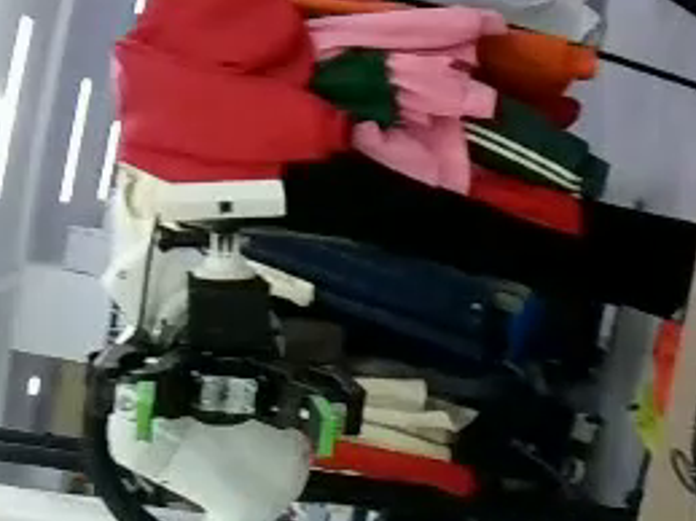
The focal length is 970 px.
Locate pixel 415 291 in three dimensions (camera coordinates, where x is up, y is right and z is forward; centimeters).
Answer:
(-5.9, 13.1, 188.8)

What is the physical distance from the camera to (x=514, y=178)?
1890 millimetres

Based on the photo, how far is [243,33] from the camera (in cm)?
179.7

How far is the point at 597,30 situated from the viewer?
3617 millimetres

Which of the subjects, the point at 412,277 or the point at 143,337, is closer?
the point at 143,337

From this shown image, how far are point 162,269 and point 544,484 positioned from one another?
2.323 meters

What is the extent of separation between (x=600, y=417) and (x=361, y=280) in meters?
1.507

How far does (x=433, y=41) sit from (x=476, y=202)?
0.326 metres

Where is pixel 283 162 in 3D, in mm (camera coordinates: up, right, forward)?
(182, -118, 1791)

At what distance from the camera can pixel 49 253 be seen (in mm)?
6017

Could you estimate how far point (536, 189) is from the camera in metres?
1.901

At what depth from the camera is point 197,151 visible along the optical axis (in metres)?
1.822

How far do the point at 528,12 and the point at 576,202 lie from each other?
6.890ft

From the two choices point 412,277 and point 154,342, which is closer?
point 154,342

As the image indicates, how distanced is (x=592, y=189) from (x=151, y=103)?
2.928ft

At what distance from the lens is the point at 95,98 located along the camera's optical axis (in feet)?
19.740

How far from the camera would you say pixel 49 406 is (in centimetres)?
582.6

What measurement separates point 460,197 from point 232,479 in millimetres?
1365

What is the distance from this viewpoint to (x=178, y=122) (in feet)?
5.970

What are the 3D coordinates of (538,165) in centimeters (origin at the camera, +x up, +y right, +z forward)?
(19.1, 37.2, 188.0)
